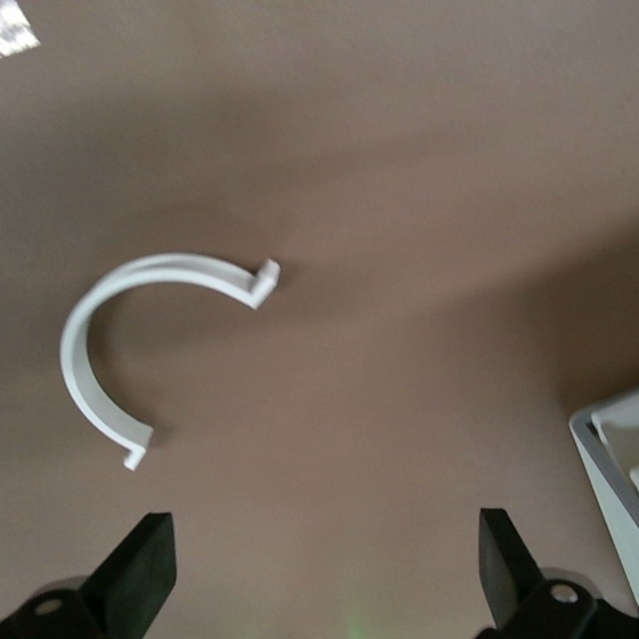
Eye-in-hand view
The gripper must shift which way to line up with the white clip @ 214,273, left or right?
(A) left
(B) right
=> (A) left
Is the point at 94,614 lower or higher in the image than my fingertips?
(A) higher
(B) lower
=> (B) lower
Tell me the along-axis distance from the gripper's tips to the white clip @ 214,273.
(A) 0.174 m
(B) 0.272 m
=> (A) 0.174 m
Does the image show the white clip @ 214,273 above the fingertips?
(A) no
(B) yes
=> (B) yes
